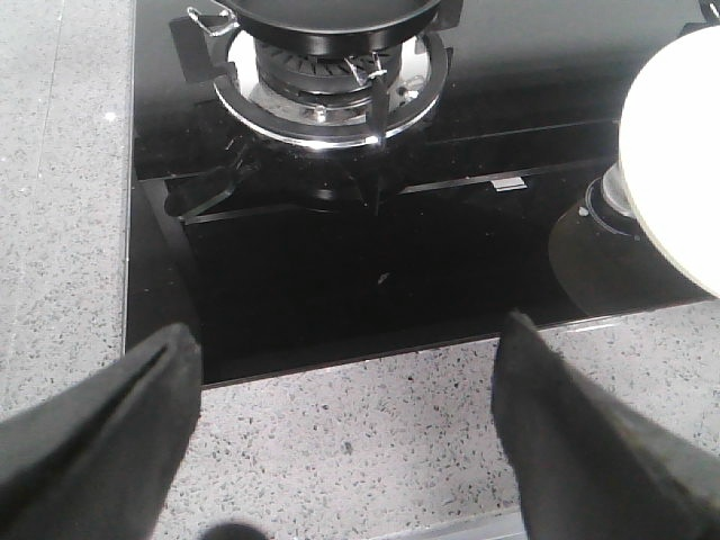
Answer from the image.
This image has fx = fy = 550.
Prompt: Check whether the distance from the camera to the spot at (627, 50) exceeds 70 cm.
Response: Nope

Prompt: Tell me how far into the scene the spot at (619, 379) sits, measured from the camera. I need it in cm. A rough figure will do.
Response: 30 cm

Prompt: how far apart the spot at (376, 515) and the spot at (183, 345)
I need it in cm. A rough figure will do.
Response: 19 cm

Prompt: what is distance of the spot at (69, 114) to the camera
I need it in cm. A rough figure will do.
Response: 40 cm

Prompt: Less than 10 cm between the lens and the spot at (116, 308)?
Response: Nope

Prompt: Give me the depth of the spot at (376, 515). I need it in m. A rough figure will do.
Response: 0.26 m

